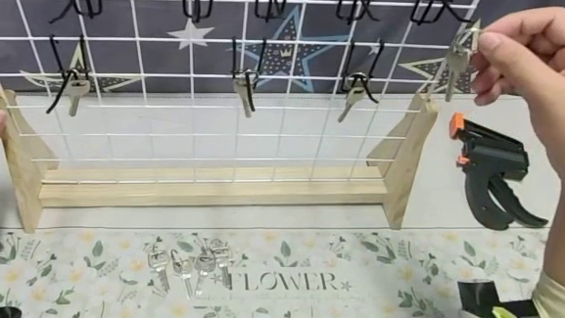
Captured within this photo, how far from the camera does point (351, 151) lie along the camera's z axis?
0.597m

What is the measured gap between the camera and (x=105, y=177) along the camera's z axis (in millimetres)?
594

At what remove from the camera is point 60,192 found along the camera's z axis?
0.589 meters

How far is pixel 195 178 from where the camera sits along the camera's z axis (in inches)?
23.91

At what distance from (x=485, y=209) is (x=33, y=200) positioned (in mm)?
570

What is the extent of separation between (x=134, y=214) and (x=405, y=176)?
1.096 feet

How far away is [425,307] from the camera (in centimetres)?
57.3

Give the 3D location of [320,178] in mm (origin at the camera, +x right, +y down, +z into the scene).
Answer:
(47, 26, 629)

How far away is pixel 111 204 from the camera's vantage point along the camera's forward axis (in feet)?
1.958

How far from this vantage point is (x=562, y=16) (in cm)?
31.9

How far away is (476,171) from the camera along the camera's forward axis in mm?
695

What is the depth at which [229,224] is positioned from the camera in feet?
2.020

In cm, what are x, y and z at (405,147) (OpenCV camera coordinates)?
(14.1, -1.7, 57.6)

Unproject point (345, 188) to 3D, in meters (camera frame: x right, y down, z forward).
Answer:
(0.079, 0.041, 0.646)
